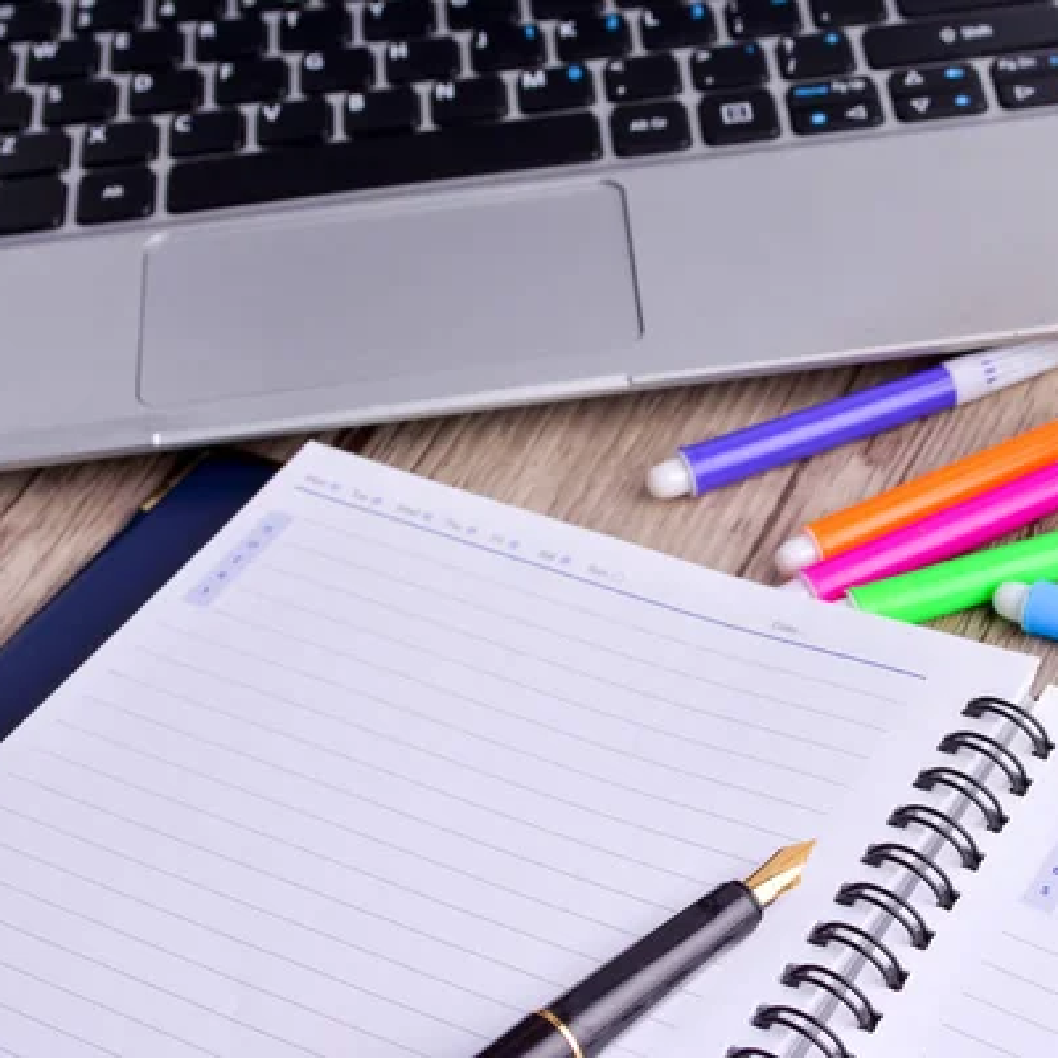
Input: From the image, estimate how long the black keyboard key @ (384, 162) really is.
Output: That's around 0.08 m.
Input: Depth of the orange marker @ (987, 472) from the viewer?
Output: It's about 0.50 m away.
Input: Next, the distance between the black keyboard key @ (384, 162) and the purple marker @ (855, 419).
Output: Straight line: 0.10 m.
